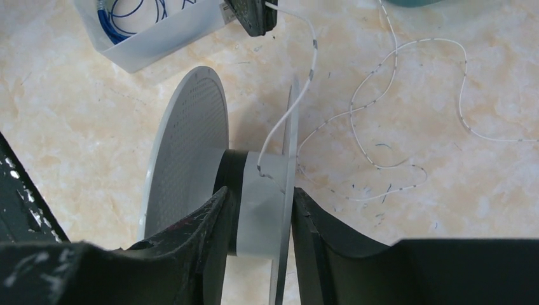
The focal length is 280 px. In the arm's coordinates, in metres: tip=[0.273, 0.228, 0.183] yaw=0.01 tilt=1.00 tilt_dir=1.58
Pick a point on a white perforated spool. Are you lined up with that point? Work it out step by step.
White perforated spool: pixel (191, 138)
Where the gripper would land if lowered vertically: (263, 191)
Offset right in the image ≈ -0.046 m
Offset up in the image ≈ 0.033 m
Image right, in the arm's axes = (cos(yaw), sin(yaw)) = (cos(0.01), sin(0.01)) = (1.000, 0.010)
Image up, in the arm's axes = (-sin(yaw), cos(yaw)) = (-0.010, 1.000)
Move = offset right * image right + offset up * image up = -0.046 * (1.000, 0.010) + 0.033 * (-0.010, 1.000) = (-0.046, 0.033) m
New position = tip + move = (0.273, 0.228) + (-0.046, 0.033) = (0.227, 0.261) m
Distance to move = sqrt((-0.046)^2 + 0.033^2) = 0.057 m
Lined up (within 0.02 m)? 0.057 >= 0.02, so no
